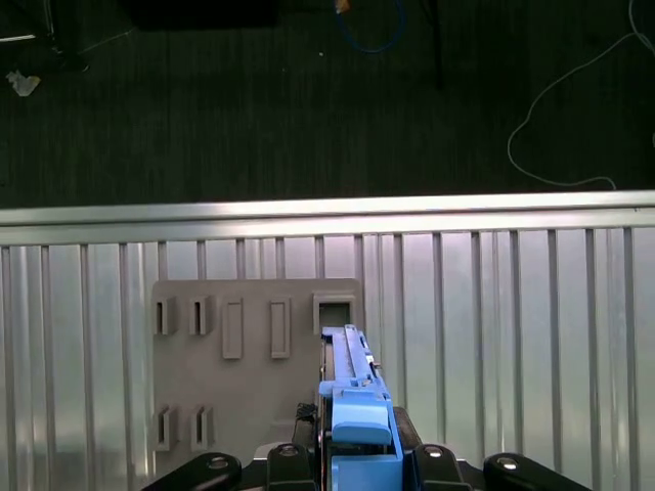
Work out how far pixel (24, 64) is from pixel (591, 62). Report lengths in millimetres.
I'd say 1736 millimetres.

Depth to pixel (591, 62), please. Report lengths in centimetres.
It's about 125.4 centimetres away.

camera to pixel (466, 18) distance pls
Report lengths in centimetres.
That's 123.8 centimetres.

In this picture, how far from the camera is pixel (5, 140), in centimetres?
Looks like 120.6 centimetres.

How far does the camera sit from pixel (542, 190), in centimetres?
I'd estimate 125.0 centimetres.

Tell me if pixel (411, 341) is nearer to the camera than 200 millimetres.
No.

